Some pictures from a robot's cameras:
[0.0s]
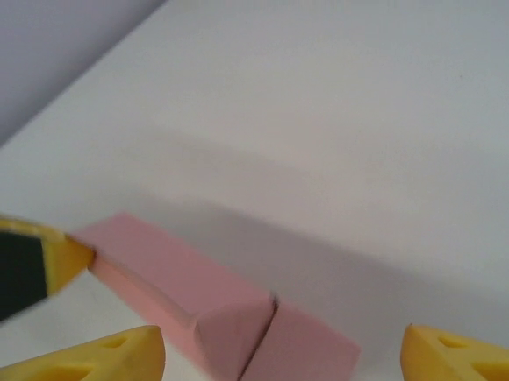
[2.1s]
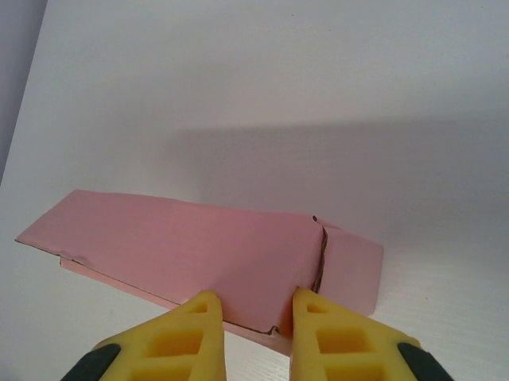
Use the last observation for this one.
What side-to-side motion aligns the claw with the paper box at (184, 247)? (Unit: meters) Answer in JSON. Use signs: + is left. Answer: {"left_m": 0.027}
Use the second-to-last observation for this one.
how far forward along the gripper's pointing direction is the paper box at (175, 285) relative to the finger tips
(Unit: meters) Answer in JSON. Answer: {"value_m": 0.065}
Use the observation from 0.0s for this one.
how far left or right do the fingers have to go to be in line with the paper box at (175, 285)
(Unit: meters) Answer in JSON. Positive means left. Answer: {"left_m": 0.053}
